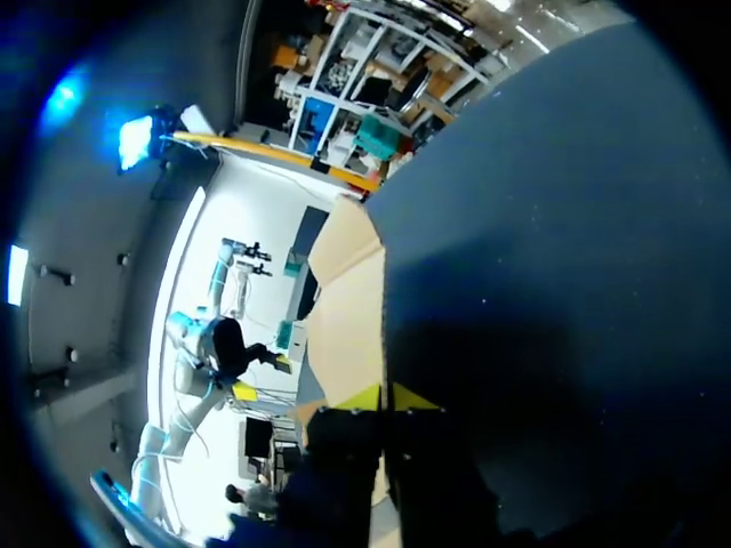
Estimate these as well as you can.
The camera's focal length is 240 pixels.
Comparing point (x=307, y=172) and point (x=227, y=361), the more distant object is point (x=307, y=172).
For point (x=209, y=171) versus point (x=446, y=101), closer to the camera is point (x=446, y=101).
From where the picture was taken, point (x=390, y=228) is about 0.4 m away.
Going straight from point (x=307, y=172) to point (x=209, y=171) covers 1.6 m.
